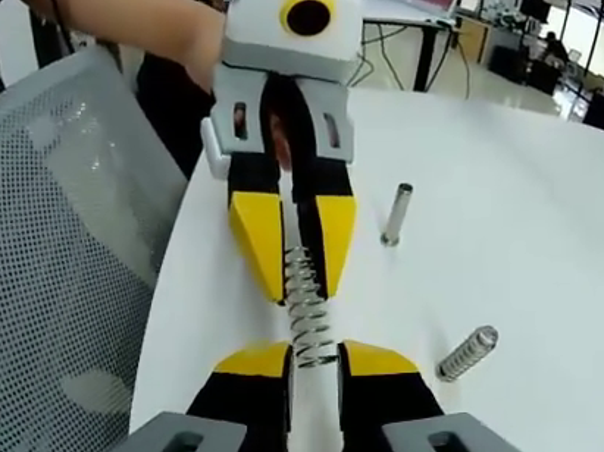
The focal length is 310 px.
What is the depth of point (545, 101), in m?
3.182
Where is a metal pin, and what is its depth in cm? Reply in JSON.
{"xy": [391, 232], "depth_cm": 24.7}
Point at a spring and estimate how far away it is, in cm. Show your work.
Pixel: (313, 345)
Edges: (288, 310), (324, 303)
Span in the image = sqrt((324 - 288)^2 + (310 - 303)^2) = 37 px
Physical span ≈ 1.5 cm
Depth = focal length * physical span / span in the image = 310 * 1.5 / 37 = 12.6 cm
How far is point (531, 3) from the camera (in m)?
2.807
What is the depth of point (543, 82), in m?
3.378
